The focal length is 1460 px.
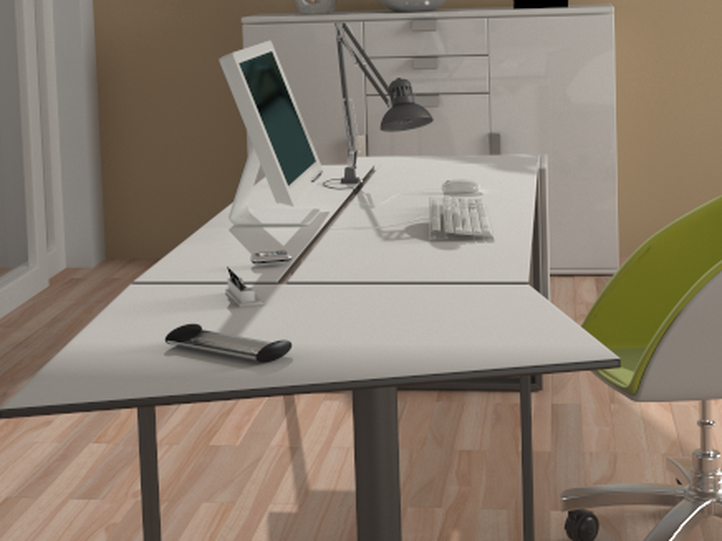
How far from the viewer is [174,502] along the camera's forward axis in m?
3.72

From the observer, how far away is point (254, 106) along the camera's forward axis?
11.0 ft

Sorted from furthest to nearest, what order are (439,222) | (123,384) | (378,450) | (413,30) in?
(413,30)
(439,222)
(378,450)
(123,384)

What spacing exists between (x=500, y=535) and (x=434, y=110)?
2.78 m

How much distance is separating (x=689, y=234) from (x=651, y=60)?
9.88 feet

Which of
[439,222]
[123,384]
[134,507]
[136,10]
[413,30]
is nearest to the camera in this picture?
[123,384]

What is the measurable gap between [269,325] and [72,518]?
1.26 meters

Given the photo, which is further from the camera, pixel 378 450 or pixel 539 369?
pixel 378 450

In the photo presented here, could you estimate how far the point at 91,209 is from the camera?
6455 mm

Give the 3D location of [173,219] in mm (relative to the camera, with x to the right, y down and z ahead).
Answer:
(-848, -234, 6583)

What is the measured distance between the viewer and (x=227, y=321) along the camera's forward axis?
265cm

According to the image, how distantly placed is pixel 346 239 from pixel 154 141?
10.9ft

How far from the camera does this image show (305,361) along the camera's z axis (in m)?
2.38

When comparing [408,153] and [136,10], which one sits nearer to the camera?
[408,153]

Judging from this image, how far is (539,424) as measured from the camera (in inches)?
166

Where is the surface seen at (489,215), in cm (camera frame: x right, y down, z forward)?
(31, -14, 358)

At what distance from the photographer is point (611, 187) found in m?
5.92

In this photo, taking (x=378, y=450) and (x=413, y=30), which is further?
(x=413, y=30)

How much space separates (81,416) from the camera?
4.42 meters

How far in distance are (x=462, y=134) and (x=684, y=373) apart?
3053mm

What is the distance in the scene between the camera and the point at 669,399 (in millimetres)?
3012

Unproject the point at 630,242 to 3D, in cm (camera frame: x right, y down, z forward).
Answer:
(116, -13, 633)

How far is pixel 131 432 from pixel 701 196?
3.01 meters
